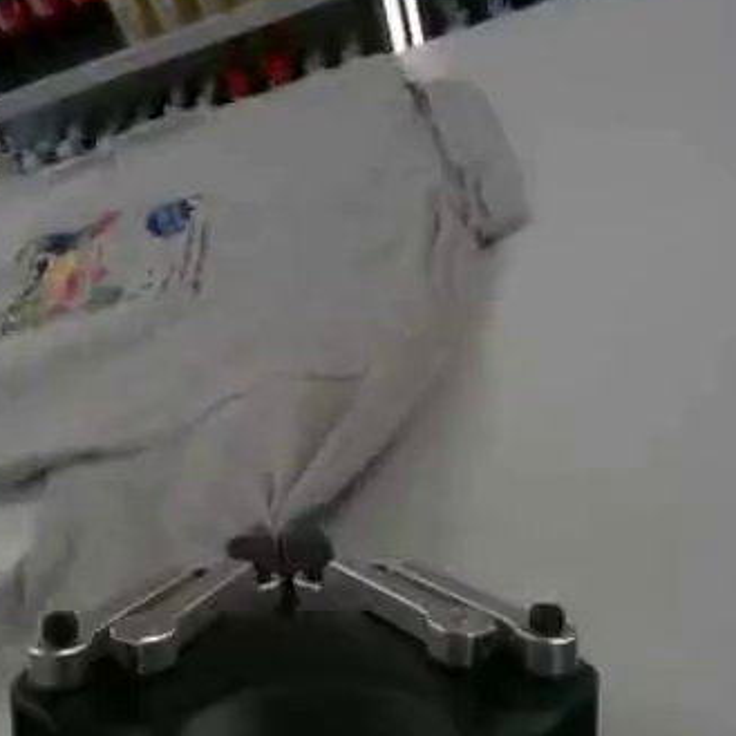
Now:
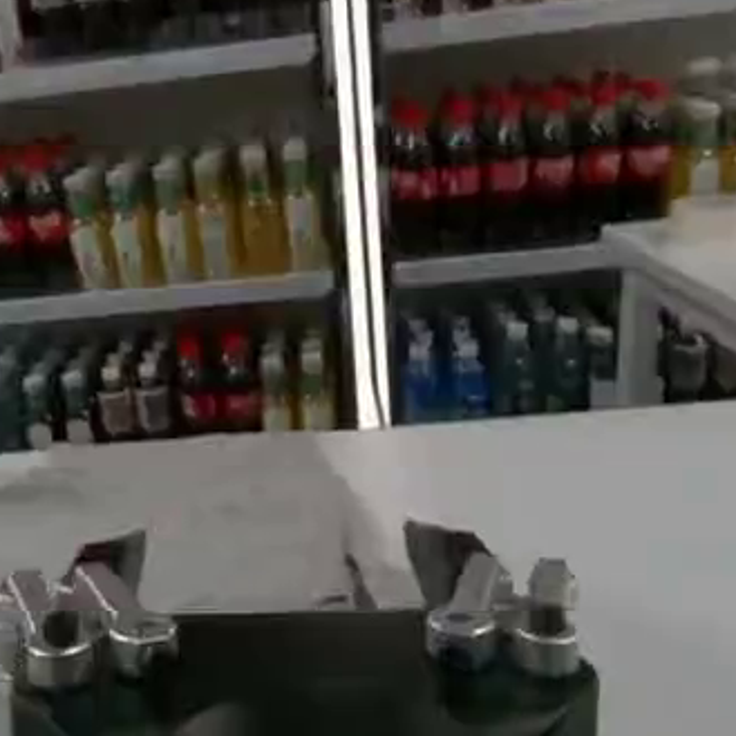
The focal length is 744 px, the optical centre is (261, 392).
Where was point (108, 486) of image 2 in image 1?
[214, 135]
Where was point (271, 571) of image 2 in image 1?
[350, 139]
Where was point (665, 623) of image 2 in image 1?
[632, 88]
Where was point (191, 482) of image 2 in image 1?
[276, 114]
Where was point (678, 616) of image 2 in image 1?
[642, 82]
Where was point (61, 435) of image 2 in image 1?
hidden
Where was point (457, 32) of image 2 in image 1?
out of view
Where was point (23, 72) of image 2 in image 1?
out of view
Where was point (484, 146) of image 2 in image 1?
out of view
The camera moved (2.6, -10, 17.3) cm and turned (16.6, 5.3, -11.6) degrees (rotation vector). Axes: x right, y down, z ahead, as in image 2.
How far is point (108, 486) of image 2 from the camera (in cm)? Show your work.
Same point in image 1: (214, 135)
Lens distortion: small
Without the rotation = (214, 135) rotated by (-16.6, -5.3, 11.6) degrees = (178, 347)
Parallax in y = 347 - 486 = -139 px
Pixels from centre = 347 - 392 = -45 px
Depth = (focal length · move down - pixels from centre · move ahead) / parallax = (744 · (-10) - (-45) · 17.3) / (-139) = (-7440 - (-778.5)) / (-139) = -6661.5 / (-139) = 47.9 cm
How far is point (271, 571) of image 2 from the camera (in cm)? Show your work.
Same point in image 1: (350, 139)
Lens distortion: small
Without the rotation = (350, 139) rotated by (-16.6, -5.3, 11.6) degrees = (303, 378)
Parallax in y = 378 - 571 = -193 px
Pixels from centre = 378 - 392 = -14 px
Depth = (focal length · move down - pixels from centre · move ahead) / parallax = (744 · (-10) - (-14) · 17.3) / (-193) = (-7440 - (-242.2)) / (-193) = -7197.8 / (-193) = 37.3 cm
